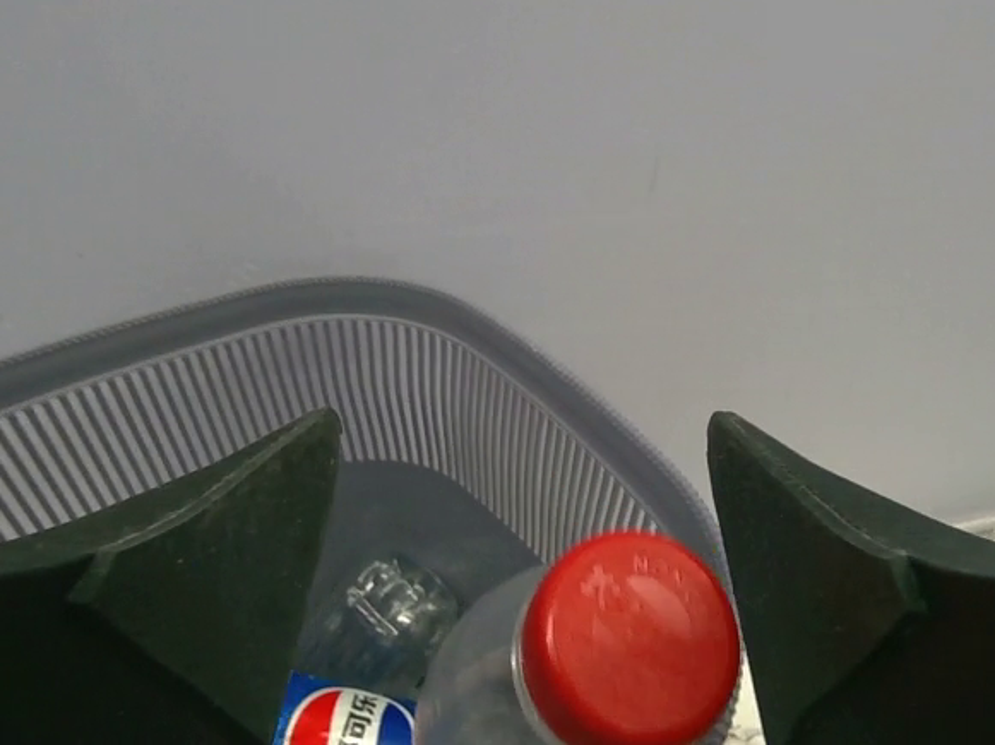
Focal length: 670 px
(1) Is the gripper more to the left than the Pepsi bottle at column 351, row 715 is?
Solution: no
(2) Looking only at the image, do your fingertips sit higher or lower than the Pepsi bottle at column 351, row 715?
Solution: higher
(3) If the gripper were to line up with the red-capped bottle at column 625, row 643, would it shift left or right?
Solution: right
